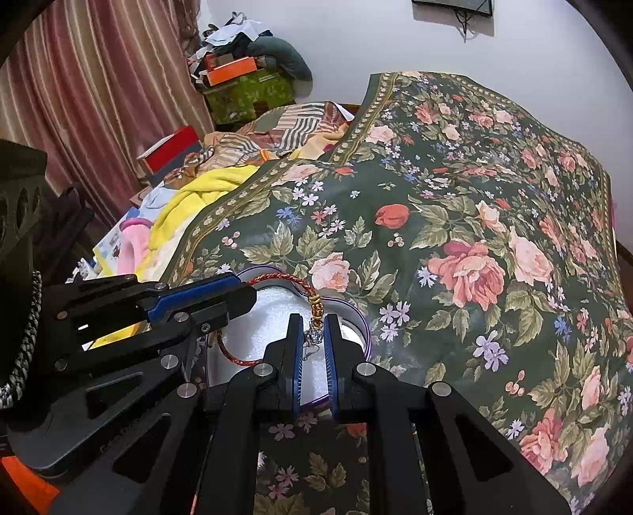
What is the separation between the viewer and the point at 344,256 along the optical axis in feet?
0.632

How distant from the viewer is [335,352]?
0.087 m

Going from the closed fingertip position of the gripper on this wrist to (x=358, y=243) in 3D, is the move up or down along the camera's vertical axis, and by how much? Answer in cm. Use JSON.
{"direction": "up", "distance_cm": 5.1}

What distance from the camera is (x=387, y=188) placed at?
0.210 metres

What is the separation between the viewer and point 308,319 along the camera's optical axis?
0.147 metres

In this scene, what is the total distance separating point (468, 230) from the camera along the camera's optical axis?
0.538 feet

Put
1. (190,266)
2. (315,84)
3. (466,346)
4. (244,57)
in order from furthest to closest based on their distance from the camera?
(315,84)
(244,57)
(190,266)
(466,346)

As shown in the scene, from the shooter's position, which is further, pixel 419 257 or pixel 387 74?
pixel 387 74

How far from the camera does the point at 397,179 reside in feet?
0.726

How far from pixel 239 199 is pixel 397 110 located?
1.241 ft

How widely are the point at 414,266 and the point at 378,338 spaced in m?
0.056

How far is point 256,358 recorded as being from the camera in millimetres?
136

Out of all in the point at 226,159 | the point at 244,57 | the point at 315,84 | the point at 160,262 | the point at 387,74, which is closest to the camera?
the point at 160,262

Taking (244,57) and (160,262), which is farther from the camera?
(244,57)

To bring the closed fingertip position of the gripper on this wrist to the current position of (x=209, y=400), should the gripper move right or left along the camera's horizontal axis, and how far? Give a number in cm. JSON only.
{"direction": "left", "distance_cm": 3.3}

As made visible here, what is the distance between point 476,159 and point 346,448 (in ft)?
1.577

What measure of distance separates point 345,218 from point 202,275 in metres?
0.137

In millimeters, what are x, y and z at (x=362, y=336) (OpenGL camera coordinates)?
(31, -43, -133)

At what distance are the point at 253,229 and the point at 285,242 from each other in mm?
34

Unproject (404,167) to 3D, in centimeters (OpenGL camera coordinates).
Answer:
(15.9, 15.6, -36.0)

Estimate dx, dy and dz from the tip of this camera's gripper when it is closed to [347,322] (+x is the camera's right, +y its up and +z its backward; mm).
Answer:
(22, 1, -9)

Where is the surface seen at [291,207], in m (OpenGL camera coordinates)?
(-0.017, 0.053, -0.235)

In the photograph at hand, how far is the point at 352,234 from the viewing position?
19.9cm

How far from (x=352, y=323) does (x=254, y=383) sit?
0.080m

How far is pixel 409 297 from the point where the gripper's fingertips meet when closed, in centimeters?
7.3

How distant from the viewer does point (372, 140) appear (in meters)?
0.390

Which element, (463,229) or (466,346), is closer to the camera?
(466,346)
